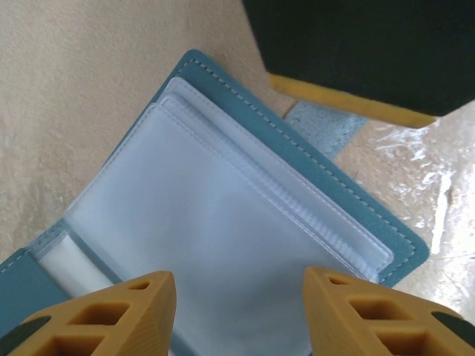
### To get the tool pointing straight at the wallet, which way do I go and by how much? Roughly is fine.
To aim the arm at the wallet, jog it 0.01 meters left and 0.02 meters up.

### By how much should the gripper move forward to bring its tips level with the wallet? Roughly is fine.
Ignoring sideways offset, the wallet is ahead of the fingertips along the gripper's axis by 0.02 meters.

